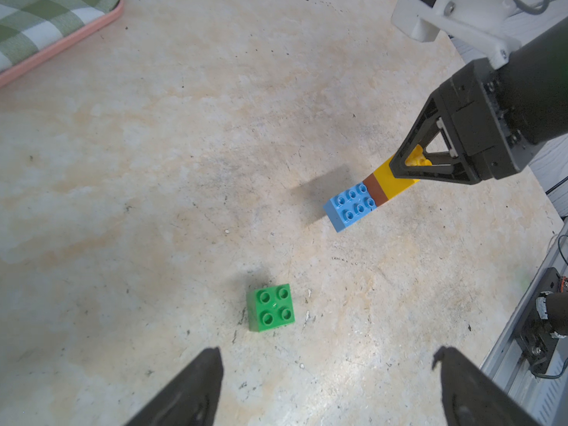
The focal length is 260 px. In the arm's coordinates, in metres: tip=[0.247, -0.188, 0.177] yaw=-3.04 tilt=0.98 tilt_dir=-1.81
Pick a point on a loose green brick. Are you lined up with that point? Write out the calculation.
Loose green brick: pixel (270, 307)
Going straight down, the gripper lands at: (241, 342)
Gap right in the picture ~ 0.014 m
Gap up in the picture ~ 0.025 m
Picture right, in the arm's axes = (cos(yaw), sin(yaw)) = (cos(-3.04), sin(-3.04)) = (-0.995, -0.101)
Picture up, in the arm's axes = (-sin(yaw), cos(yaw)) = (0.101, -0.995)
Move = gap right * picture right + gap up * picture up = 0.014 * (-0.995, -0.101) + 0.025 * (0.101, -0.995) = (-0.011, -0.026) m
New position = tip + move = (0.247, -0.188) + (-0.011, -0.026) = (0.236, -0.214) m
Length of the move = sqrt((-0.011)**2 + (-0.026)**2) = 0.028 m
Lined up (within 0.02 m)? 0.028 >= 0.02, so no
